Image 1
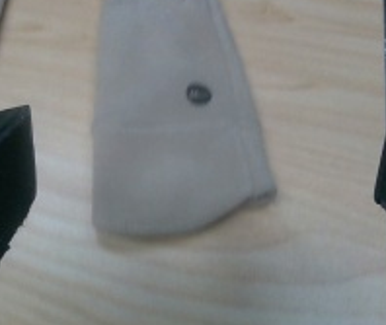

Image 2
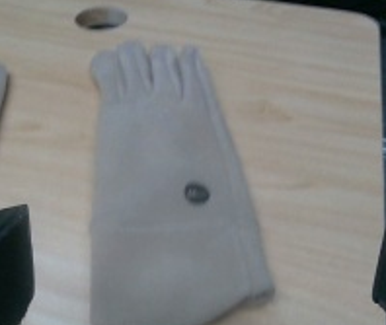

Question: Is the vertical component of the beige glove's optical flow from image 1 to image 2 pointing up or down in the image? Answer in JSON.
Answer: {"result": "down"}

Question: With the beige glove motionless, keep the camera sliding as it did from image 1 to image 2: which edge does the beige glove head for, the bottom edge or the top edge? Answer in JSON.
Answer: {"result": "the bottom edge"}

